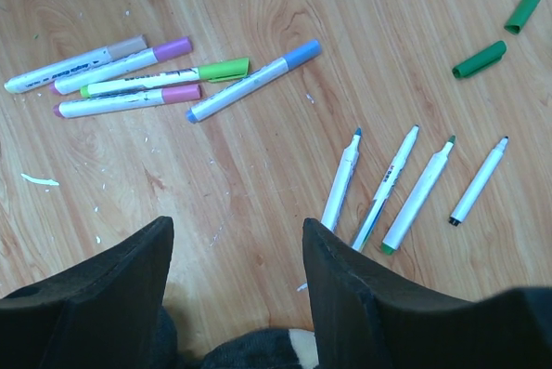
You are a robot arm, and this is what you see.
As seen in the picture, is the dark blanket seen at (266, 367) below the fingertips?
Yes.
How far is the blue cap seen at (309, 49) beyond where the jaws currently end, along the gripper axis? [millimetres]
187 mm from the fingertips.
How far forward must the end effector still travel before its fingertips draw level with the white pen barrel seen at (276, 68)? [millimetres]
176 mm along the approach axis.
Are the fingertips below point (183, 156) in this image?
Yes.
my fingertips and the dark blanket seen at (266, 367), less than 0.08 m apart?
No
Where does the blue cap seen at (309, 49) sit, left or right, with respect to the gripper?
I'm going with right.
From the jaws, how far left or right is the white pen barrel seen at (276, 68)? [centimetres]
Looks like 3 cm right.
